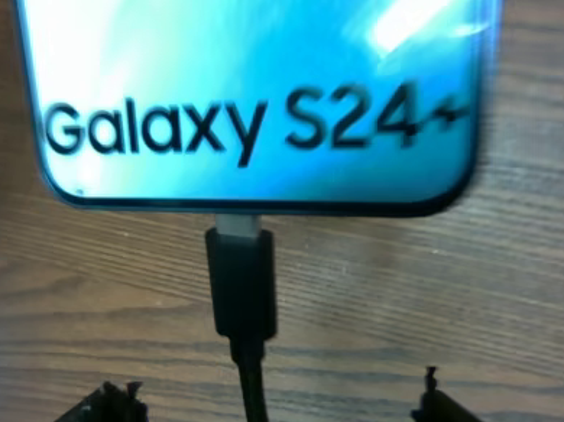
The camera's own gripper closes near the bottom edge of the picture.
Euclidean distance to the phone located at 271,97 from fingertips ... 0.061 metres
